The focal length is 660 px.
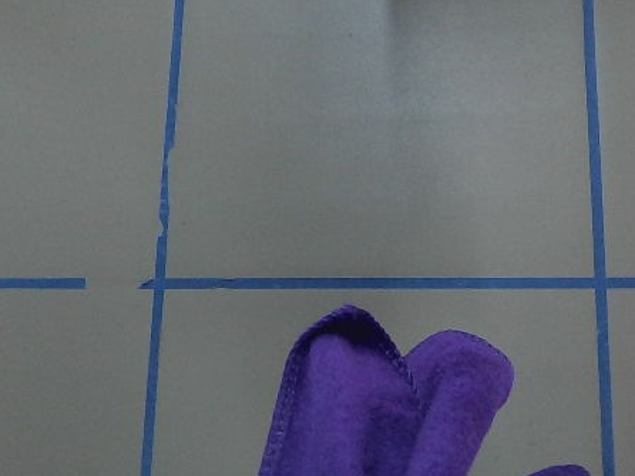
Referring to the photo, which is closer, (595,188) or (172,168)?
(595,188)

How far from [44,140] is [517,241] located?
1.529 feet

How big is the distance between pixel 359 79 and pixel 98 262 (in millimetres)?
303

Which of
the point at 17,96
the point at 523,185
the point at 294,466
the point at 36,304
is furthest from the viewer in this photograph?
the point at 17,96

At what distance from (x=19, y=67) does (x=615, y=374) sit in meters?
0.64

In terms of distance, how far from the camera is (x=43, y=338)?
0.63m

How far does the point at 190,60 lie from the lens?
66.0cm

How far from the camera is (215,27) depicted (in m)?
0.66

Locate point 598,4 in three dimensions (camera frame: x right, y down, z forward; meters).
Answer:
(0.265, -0.220, 0.612)

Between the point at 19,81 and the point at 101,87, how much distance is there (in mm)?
87

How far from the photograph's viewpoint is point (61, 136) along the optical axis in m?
0.66

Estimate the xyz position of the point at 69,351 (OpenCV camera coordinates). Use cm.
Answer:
(-23.0, 10.5, 62.3)

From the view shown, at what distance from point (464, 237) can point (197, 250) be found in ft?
0.82

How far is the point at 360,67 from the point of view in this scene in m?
0.63

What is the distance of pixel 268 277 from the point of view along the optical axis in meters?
0.61

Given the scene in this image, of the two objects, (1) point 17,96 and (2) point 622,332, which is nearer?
(2) point 622,332

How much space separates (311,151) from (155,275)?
18.6cm

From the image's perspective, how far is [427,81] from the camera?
0.62 meters

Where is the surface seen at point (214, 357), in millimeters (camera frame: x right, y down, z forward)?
(-94, 108, 604)

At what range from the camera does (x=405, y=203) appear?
605 mm

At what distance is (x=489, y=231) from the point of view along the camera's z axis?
58.9 cm

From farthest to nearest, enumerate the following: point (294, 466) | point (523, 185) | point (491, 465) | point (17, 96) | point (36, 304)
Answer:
point (17, 96) > point (36, 304) > point (523, 185) > point (491, 465) > point (294, 466)

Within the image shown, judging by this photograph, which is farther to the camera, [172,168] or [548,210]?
[172,168]
